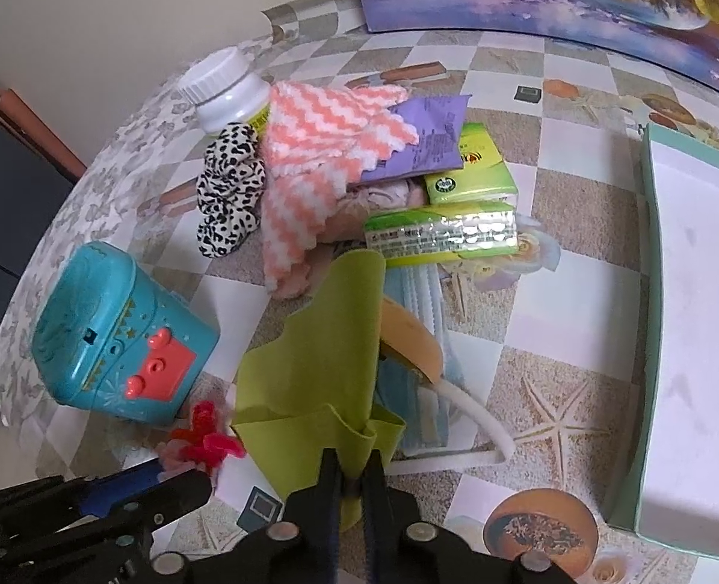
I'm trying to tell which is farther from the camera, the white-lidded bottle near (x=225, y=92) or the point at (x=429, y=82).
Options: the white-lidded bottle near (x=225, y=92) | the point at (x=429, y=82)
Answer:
the point at (x=429, y=82)
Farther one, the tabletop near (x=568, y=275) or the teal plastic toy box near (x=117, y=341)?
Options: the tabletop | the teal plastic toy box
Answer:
the tabletop
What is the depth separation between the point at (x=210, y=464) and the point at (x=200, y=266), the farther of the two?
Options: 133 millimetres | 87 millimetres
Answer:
87 millimetres
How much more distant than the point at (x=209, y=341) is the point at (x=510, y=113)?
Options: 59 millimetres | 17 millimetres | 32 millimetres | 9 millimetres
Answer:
32 millimetres
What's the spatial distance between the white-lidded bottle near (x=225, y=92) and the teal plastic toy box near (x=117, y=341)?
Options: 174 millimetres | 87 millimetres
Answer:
174 millimetres
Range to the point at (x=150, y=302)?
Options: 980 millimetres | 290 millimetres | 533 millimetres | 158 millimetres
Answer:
158 millimetres
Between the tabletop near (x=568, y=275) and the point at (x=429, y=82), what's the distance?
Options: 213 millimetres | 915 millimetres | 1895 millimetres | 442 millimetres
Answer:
213 millimetres
